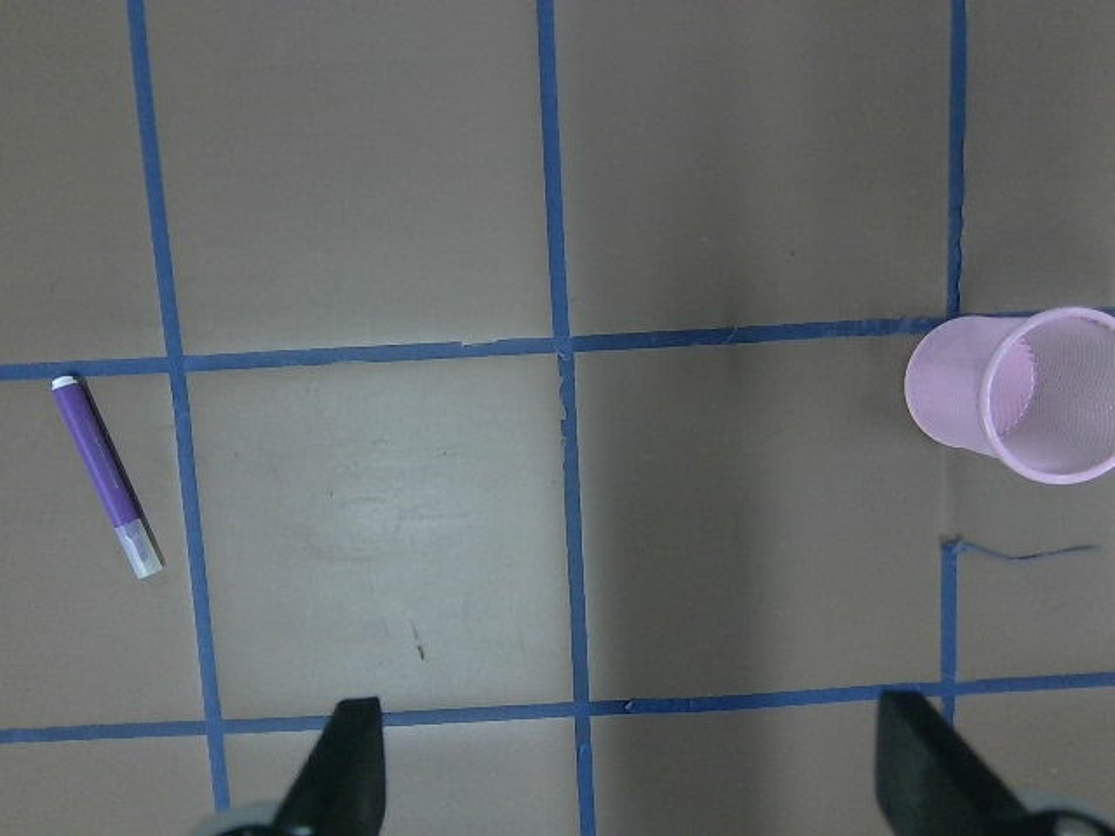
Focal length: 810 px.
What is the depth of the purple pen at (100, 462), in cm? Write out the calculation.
Physical size: about 13.5 cm
Edges: (61, 376), (152, 574)
Apparent size = sqrt((152 - 61)^2 + (574 - 376)^2) = 218 px
Distance from the camera = focal length * physical size / apparent size = 810 * 13.5 / 218 = 50.2 cm
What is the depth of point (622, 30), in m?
0.478
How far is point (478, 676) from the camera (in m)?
0.526
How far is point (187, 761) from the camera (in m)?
0.533
